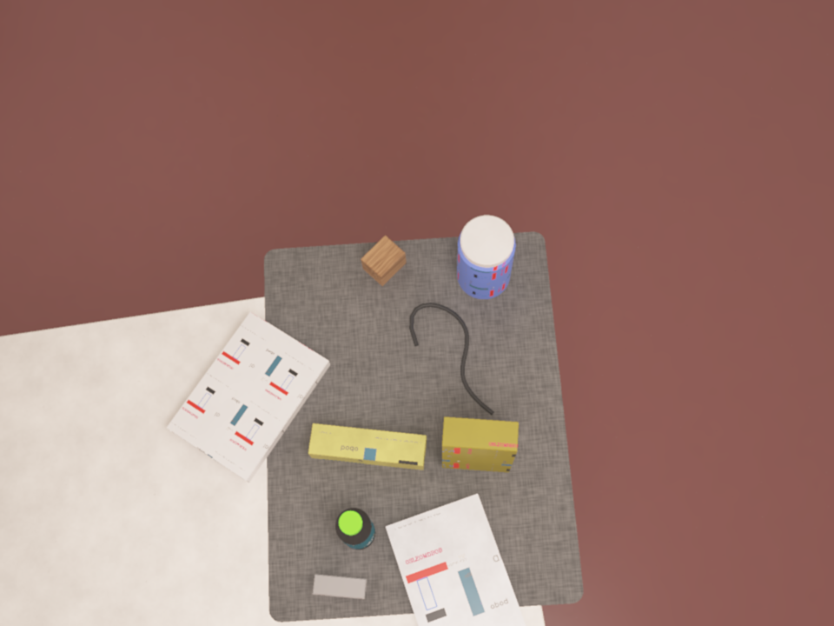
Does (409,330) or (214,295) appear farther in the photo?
(214,295)

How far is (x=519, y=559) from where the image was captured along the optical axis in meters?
1.405

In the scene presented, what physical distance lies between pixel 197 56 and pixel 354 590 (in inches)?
70.12

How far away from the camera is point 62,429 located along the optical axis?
1482 mm

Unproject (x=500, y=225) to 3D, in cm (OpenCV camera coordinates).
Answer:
(12.0, -12.5, 140.7)

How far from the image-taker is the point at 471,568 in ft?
4.557

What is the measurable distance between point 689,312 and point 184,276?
1265 mm

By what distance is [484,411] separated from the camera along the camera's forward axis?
4.835ft

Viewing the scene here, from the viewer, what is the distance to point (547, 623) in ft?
7.240

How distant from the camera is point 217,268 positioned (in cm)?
249.5

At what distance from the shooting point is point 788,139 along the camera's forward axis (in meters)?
2.566

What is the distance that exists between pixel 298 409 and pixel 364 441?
12.2 centimetres

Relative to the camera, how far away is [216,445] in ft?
4.743

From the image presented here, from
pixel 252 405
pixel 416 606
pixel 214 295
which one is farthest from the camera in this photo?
pixel 214 295

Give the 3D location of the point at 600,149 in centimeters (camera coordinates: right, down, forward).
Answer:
(48.0, -42.6, 257.0)

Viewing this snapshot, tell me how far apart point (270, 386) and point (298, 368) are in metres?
0.049

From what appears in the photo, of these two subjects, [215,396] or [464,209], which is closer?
[215,396]
